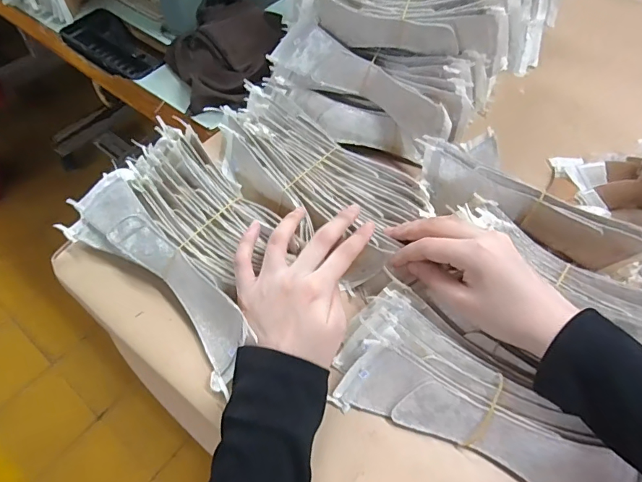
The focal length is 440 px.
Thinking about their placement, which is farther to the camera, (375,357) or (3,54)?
(3,54)

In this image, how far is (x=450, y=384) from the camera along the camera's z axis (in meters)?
0.34

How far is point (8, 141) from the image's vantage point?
1215 millimetres

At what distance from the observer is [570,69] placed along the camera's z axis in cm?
61.8

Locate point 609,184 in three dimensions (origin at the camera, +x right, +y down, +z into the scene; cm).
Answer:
(30.7, -6.0, 49.6)

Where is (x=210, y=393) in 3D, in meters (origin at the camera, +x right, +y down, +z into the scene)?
(-0.090, 0.123, 0.352)

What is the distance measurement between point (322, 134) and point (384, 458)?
31.2 centimetres

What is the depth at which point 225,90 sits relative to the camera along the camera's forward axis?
50.4 centimetres

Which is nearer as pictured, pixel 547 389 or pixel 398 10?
pixel 547 389

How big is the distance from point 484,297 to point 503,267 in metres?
0.03

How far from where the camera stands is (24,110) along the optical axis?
121.1cm

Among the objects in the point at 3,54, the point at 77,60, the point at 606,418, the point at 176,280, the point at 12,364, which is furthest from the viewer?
the point at 3,54

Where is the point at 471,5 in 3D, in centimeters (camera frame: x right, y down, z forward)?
(13.5, -21.2, 40.8)

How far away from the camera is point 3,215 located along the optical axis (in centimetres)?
122.3

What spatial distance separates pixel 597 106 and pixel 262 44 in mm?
425

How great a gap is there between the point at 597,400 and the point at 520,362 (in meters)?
0.06

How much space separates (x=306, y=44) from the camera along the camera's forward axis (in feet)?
1.53

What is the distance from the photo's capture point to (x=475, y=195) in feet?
1.42

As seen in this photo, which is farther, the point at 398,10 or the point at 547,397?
the point at 398,10

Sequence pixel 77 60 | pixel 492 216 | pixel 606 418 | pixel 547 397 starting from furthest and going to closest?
1. pixel 77 60
2. pixel 492 216
3. pixel 547 397
4. pixel 606 418

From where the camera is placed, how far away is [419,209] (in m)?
0.40

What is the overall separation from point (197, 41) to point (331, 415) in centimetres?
47.8

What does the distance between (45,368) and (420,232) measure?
105.7cm
